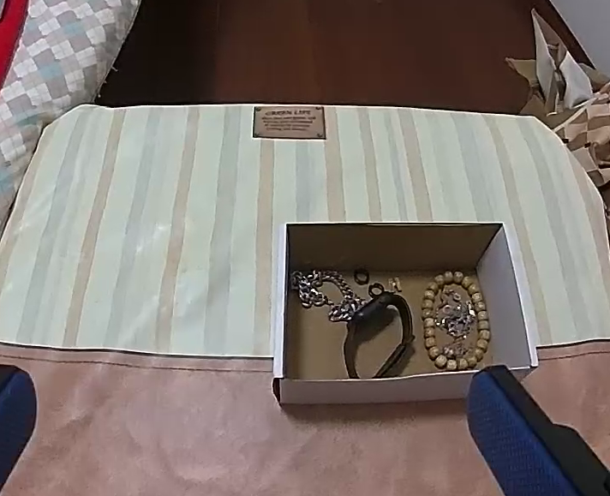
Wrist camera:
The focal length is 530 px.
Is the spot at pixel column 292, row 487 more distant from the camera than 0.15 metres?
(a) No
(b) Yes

b

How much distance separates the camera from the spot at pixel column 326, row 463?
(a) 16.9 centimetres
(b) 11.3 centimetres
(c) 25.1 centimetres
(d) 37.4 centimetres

d

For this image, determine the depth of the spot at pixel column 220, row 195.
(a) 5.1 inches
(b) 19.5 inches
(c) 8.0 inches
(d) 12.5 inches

b

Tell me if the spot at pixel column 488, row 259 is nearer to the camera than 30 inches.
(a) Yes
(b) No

a

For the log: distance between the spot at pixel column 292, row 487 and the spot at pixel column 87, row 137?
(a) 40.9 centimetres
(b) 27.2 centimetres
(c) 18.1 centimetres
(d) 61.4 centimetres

a

